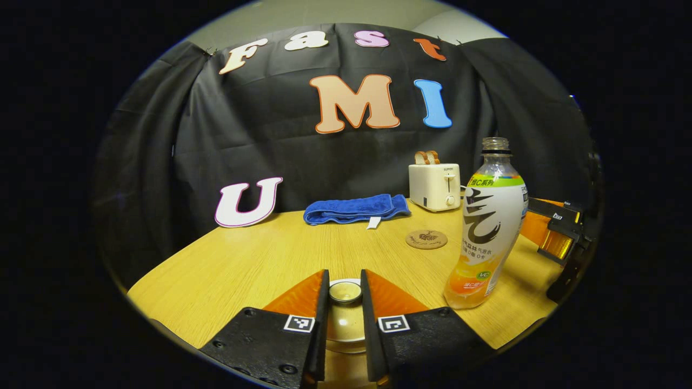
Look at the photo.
Q1. Please tell me the depth of the surface at (388, 84) as seen from the camera.
A1. 64.6 centimeters.

Q2. Please tell me the depth of the surface at (440, 283) as seen from the camera.
A2. 20.1 centimeters.

Q3. Please tell me the depth of the surface at (395, 306) as seen from the camera.
A3. 8.8 centimeters.

Q4. Please tell me the depth of the surface at (411, 321) as seen from the camera.
A4. 6.3 centimeters.

Q5. Please tell me the depth of the surface at (236, 256) as seen from the camera.
A5. 31.8 centimeters.

Q6. Please tell me the depth of the surface at (346, 190) as seen from the camera.
A6. 81.9 centimeters.

Q7. From where this photo was taken, how far away is the surface at (480, 202)?
A7. 10.5 centimeters.

